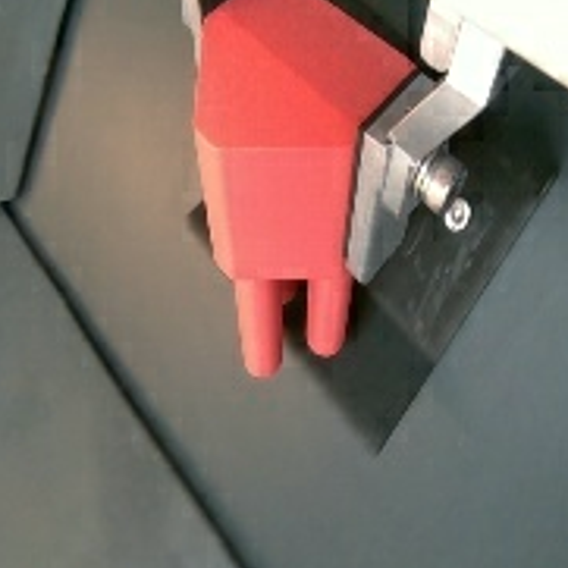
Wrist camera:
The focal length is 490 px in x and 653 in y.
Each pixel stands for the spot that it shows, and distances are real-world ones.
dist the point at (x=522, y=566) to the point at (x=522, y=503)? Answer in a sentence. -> I get 0.022 meters.
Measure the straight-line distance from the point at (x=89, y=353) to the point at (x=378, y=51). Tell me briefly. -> Approximately 0.266 meters.
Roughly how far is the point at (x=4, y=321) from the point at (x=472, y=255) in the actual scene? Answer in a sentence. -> The distance is about 0.301 meters.
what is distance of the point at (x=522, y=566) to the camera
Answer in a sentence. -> The depth is 0.216 meters.
